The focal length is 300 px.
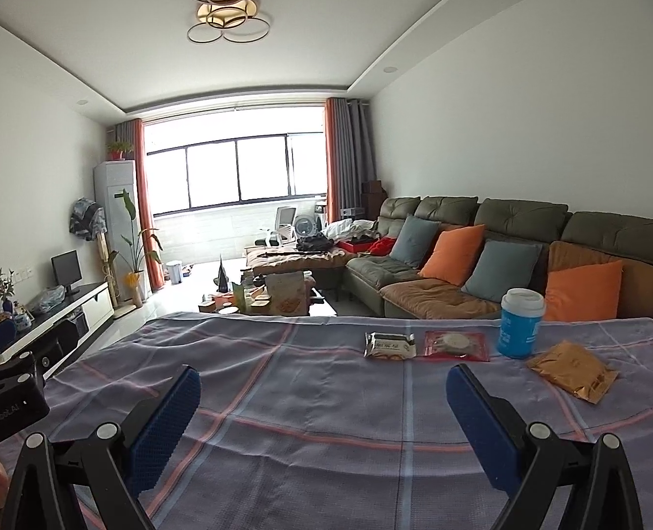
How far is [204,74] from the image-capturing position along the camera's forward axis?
2.40m

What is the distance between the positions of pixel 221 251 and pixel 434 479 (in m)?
4.80

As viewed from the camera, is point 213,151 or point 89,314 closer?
point 89,314

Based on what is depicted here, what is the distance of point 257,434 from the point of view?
222 millimetres

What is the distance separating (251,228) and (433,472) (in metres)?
4.83

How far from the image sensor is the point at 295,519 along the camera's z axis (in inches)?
5.47

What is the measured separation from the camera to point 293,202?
16.064ft

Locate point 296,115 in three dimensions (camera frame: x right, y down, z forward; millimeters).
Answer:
(-442, -2244, 4094)

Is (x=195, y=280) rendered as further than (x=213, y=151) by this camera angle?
No

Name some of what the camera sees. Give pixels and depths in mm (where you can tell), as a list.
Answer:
- crumpled golden wrapper (573,371)
- red-edged wrapper (456,347): 335 mm
- dark snack packet (390,345): 345 mm
- desk (326,434): 221 mm
- white lid (523,302): 291 mm

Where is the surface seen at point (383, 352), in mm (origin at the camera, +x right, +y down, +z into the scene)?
(68, 102, 339)

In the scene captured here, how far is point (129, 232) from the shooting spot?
282.6 centimetres

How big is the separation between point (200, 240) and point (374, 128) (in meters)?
3.12

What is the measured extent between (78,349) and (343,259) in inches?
90.92

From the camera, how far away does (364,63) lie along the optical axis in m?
2.62

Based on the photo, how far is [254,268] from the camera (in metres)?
2.02

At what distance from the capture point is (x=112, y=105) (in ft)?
7.62

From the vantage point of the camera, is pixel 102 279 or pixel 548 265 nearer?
pixel 548 265
